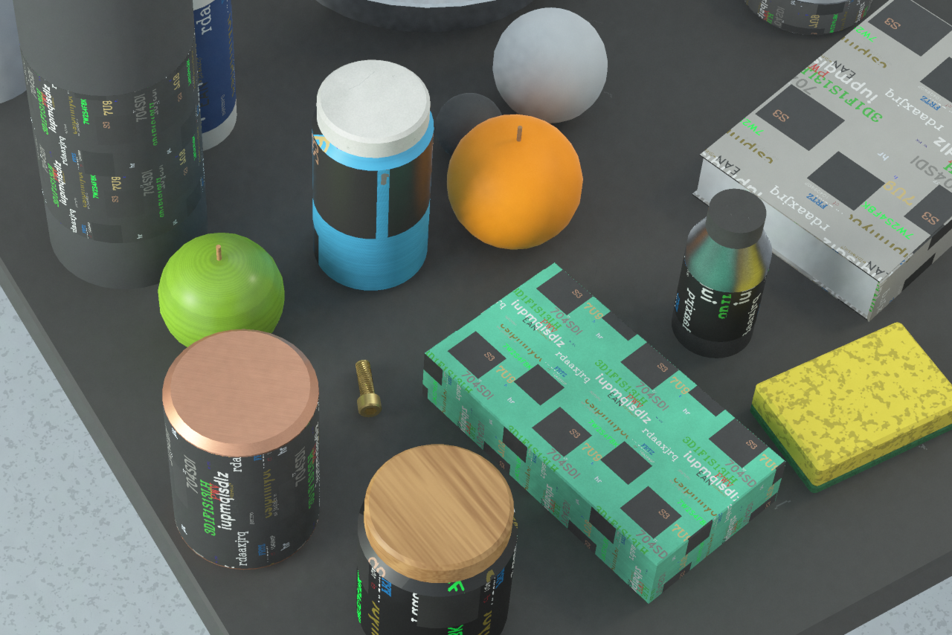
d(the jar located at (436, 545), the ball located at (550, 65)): 0.4 meters
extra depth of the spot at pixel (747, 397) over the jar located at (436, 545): 0.2 meters
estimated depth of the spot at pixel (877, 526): 1.2 meters
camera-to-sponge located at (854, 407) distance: 1.2 meters
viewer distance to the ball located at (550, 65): 1.3 meters
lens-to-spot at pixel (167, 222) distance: 1.2 meters
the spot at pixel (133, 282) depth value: 1.2 meters
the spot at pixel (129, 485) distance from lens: 1.2 meters
